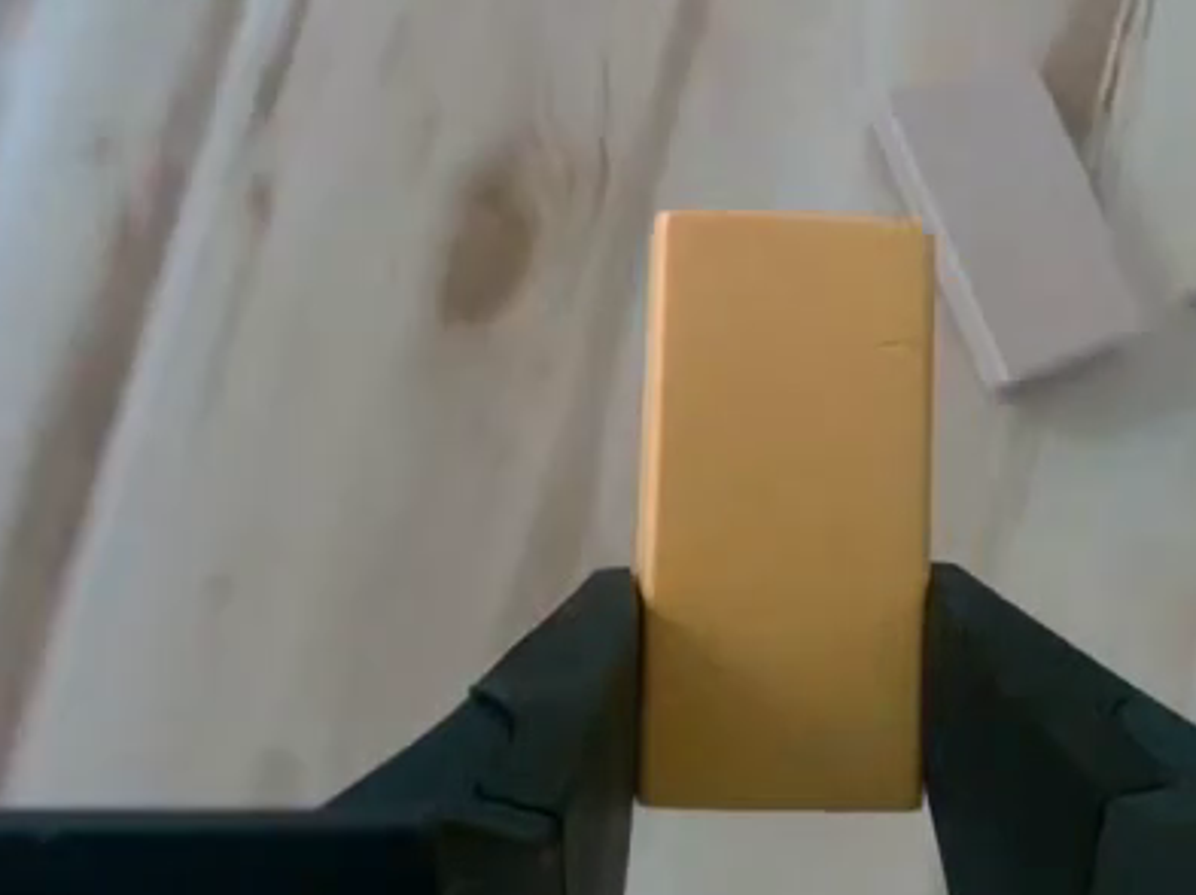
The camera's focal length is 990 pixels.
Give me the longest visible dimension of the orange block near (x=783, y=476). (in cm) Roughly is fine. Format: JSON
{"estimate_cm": 6}

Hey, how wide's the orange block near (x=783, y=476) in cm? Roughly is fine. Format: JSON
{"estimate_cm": 3}

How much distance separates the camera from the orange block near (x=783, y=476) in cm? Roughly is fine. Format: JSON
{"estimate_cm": 10}

